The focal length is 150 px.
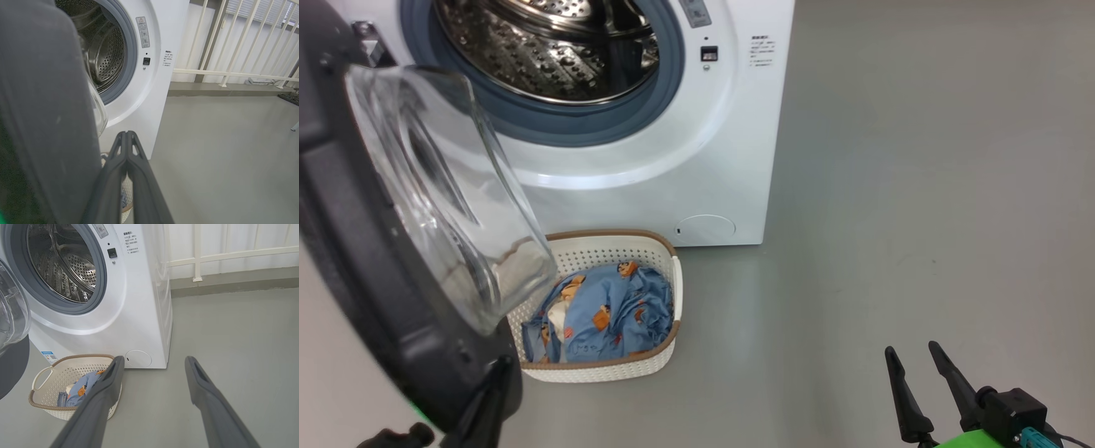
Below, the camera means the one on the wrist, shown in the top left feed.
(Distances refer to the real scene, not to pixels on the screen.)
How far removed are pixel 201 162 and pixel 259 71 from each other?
4.730 ft

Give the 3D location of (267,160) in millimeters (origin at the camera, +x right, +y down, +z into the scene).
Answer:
(632, 261, 884)

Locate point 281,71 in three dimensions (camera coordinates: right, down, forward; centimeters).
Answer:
(145.8, -44.8, 180.6)

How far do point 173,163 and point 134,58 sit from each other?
517mm

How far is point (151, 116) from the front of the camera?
57.4 centimetres

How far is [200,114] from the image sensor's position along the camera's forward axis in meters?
1.232

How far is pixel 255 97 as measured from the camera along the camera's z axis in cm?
180.0

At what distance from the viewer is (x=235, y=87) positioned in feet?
5.473

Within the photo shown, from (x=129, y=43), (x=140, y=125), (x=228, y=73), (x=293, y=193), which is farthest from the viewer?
(x=228, y=73)

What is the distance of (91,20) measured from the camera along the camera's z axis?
55.1 cm

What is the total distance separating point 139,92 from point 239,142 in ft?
2.599

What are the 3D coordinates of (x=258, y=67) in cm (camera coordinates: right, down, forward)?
(110.9, -45.6, 166.9)

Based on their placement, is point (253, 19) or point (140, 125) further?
point (253, 19)

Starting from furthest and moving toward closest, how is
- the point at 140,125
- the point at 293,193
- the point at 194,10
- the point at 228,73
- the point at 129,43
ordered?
the point at 228,73, the point at 194,10, the point at 293,193, the point at 140,125, the point at 129,43

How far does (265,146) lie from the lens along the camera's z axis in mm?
999

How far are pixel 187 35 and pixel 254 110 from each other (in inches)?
35.45

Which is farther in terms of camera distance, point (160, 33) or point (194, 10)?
point (194, 10)

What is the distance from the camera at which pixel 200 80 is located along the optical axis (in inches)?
69.09

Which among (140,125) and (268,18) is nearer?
(140,125)

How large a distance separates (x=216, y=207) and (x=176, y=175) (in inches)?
6.99

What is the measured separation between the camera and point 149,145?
656mm

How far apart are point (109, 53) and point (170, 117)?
2.113ft

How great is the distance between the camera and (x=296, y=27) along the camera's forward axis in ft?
5.071
